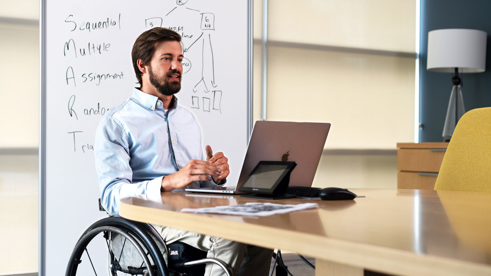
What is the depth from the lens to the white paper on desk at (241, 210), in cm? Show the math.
Opposite edges: (183, 208), (312, 208)
Physical size across the line of sight ≈ 24.7 cm
Size in pixels = 312 - 183 = 129 px
Focal length ≈ 450 px
Depth = focal length × physical size / size in pixels = 450 × 24.7 / 129 = 86.2 cm
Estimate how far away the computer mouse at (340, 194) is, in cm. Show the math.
Opposite edges: (318, 194), (356, 194)
Physical size across the line of sight ≈ 9.2 cm
Size in pixels = 356 - 318 = 38 px
Depth = focal length × physical size / size in pixels = 450 × 9.2 / 38 = 108.9 cm
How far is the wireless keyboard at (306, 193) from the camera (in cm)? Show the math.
Opposite edges: (286, 191), (319, 193)
Physical size across the line of sight ≈ 8.6 cm
Size in pixels = √((319 - 286)² + (193 - 191)²) = 33 px
Depth = focal length × physical size / size in pixels = 450 × 8.6 / 33 = 117.3 cm
